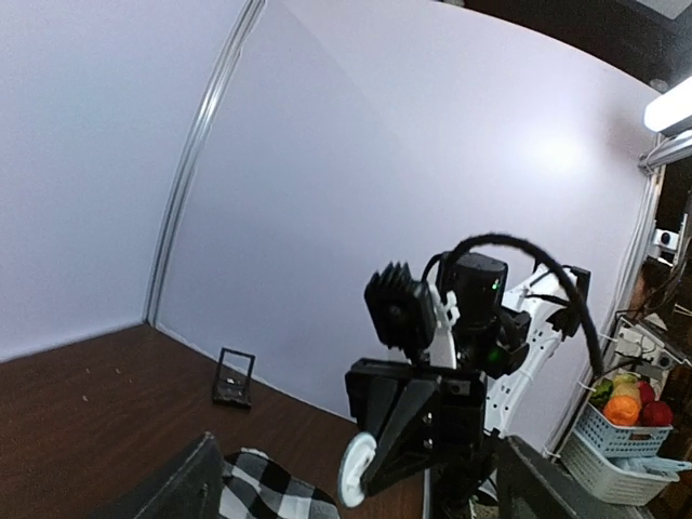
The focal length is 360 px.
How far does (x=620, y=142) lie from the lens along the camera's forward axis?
614 millimetres

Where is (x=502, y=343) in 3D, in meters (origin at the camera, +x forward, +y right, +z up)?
(0.325, 0.140, -0.069)

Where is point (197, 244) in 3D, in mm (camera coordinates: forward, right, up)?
(812, -377, 63)

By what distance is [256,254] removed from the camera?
0.783 m

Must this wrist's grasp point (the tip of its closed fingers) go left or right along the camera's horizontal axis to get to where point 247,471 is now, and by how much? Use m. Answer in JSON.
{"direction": "left", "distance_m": 0.143}

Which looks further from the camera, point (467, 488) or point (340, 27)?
point (340, 27)

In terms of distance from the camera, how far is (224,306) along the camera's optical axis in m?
0.806

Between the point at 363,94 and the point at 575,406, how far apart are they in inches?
31.91

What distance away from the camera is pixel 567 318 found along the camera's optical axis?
493 mm

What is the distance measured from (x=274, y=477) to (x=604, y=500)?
674 mm

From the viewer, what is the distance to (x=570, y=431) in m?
0.653

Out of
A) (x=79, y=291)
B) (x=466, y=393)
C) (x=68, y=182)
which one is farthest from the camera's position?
(x=79, y=291)

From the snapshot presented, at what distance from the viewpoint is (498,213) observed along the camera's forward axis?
680mm

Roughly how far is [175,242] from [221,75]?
0.430 m

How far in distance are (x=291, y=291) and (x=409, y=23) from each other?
0.661 metres

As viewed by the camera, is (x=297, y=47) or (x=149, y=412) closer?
(x=149, y=412)

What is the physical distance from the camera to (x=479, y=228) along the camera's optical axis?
27.16 inches

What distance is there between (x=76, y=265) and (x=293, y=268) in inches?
18.02

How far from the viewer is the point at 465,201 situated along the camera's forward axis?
69.2cm

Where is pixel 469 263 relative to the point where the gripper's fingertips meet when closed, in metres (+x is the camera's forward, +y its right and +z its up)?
(0.193, 0.091, 0.059)

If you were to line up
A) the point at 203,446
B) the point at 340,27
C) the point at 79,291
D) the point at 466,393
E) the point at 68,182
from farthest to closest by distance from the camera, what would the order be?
the point at 340,27 > the point at 79,291 > the point at 68,182 > the point at 466,393 > the point at 203,446

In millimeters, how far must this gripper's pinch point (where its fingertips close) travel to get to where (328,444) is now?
555

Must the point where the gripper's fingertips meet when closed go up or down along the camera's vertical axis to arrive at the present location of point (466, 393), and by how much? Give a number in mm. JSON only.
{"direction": "down", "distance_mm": 29}

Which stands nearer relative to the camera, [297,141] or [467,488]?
[467,488]

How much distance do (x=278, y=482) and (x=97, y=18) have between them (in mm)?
785

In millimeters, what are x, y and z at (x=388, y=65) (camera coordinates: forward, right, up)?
(705, 71, 446)

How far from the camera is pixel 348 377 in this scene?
0.257m
